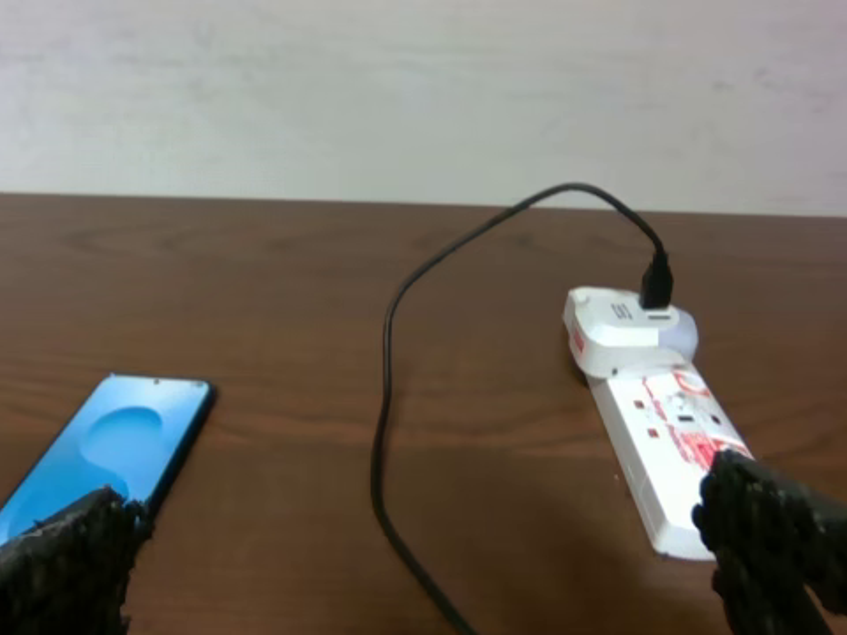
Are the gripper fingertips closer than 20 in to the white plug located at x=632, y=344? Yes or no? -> Yes
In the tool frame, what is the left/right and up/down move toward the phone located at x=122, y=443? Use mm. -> 154 to the left; 128 down
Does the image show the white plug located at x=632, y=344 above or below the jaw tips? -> Above
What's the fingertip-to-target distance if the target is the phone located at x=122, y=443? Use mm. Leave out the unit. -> 276
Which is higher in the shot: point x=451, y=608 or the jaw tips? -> The jaw tips
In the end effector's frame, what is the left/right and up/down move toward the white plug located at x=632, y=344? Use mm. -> 137 to the right; 82 down
